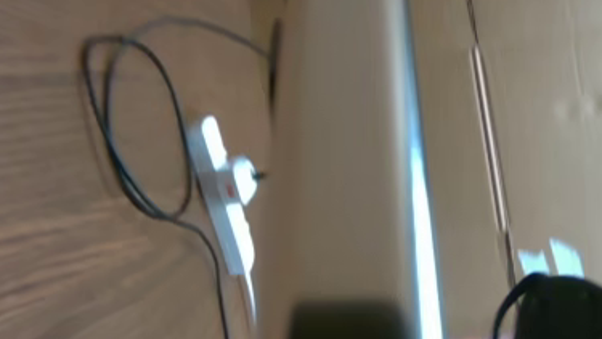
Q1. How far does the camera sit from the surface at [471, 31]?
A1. 40.3 inches.

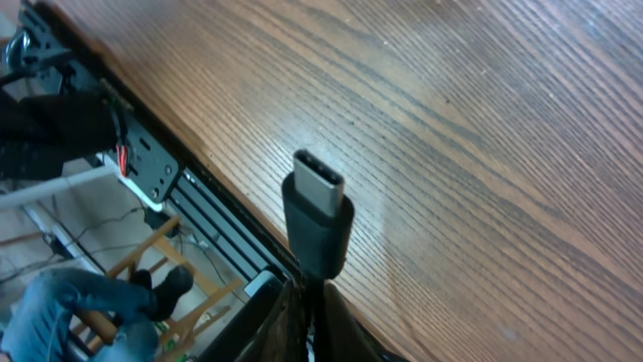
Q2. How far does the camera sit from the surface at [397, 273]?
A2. 11.5 inches.

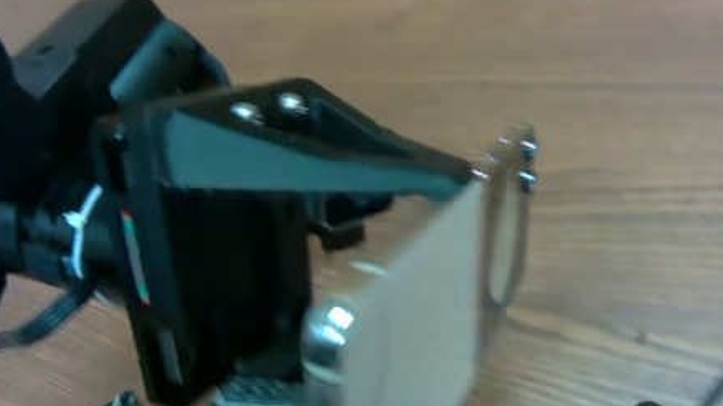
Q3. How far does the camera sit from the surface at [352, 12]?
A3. 24.7 inches.

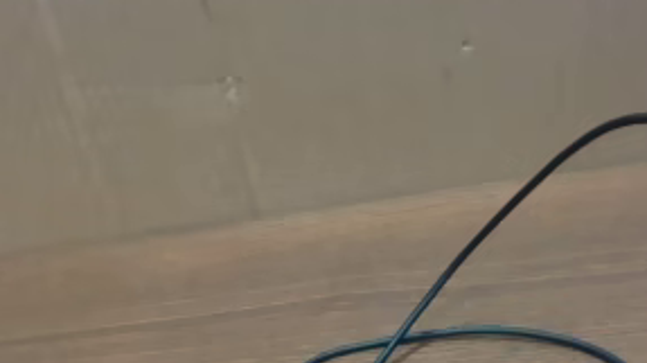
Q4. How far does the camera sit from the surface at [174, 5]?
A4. 23.5 inches.

